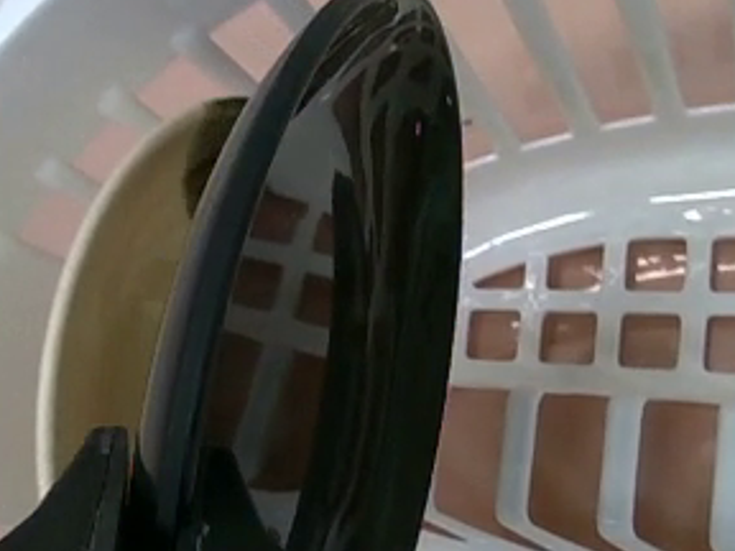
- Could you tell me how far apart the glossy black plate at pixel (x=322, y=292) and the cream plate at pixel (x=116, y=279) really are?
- 5.3 centimetres
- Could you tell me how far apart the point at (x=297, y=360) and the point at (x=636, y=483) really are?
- 14.6 centimetres
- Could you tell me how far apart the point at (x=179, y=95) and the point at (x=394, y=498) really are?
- 10.3 centimetres
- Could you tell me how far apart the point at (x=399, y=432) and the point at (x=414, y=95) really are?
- 6.7 centimetres
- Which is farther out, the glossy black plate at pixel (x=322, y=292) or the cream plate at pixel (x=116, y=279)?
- The cream plate
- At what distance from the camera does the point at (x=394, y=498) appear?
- 20.5 centimetres
